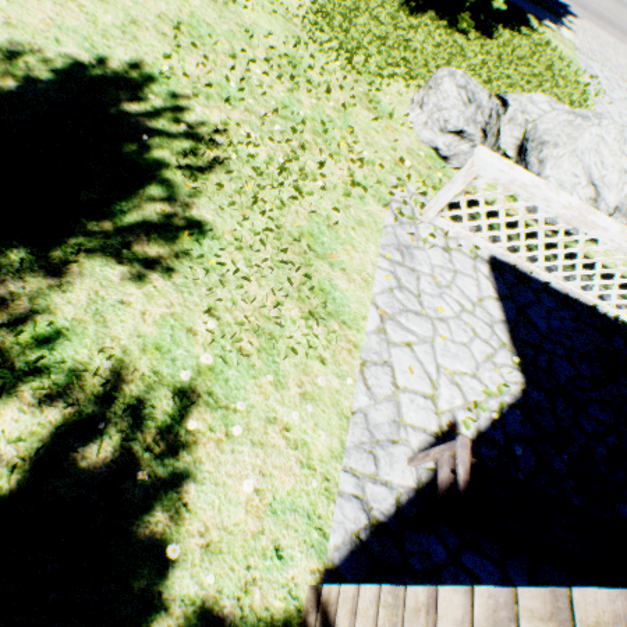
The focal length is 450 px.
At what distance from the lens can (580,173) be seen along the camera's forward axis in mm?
6532

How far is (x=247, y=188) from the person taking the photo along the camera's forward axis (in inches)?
191

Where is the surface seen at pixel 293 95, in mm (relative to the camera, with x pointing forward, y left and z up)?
(6109, 293, 3101)

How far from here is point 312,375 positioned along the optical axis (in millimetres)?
4101

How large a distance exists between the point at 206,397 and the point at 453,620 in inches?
86.3

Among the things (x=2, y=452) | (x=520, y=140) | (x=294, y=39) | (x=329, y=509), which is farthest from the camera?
(x=520, y=140)

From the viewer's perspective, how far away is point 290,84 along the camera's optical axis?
621cm

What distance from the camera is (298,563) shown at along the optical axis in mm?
3322

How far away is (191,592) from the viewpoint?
2944mm

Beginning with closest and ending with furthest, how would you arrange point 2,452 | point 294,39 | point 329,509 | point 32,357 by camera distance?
point 2,452 → point 32,357 → point 329,509 → point 294,39

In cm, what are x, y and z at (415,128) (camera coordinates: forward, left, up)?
(701, -160, 293)

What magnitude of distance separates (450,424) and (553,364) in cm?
197

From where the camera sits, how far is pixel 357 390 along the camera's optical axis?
4234 mm

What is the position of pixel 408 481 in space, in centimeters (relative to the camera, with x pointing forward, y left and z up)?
(403, -80, -143)

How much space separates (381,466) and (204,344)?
6.01ft

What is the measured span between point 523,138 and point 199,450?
696 centimetres

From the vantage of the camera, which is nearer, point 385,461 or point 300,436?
point 300,436

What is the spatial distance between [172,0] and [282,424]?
6142 mm

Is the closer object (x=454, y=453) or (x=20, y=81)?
(x=454, y=453)

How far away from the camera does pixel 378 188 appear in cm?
588

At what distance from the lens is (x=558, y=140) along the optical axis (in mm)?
6557

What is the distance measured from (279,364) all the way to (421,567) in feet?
6.32

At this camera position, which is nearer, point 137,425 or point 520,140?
point 137,425
